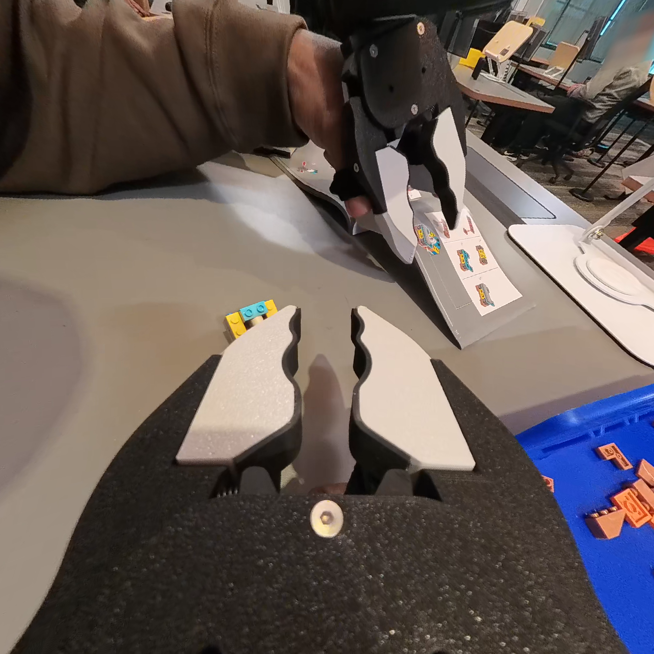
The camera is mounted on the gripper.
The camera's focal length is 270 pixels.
> What's the z-distance of pixel column 180, row 73 from the camera (cm)? Just the number.
20.9
> Any idea how far pixel column 379, row 178 is from pixel column 178, row 106 (cm)? Just the number.
17.4
> What's the distance from my viewpoint to pixel column 210, row 211 (cm)? Just the number.
28.0
> hey which is further back, pixel column 178, row 106 or pixel column 20, row 383
pixel column 178, row 106
> Please estimate how far pixel column 20, row 383 lies from pixel column 119, row 547. In cm, please. Just the number.
17.3
> From pixel column 180, row 73, how far is pixel column 262, row 105 (cm)? Just the number.
6.3
> Is it the case that pixel column 119, row 547 lies farther from the camera than pixel column 379, row 178? (Y/N)
N.
> What is the distance between the camera and pixel column 262, row 105 (cm)? Just the number.
21.7
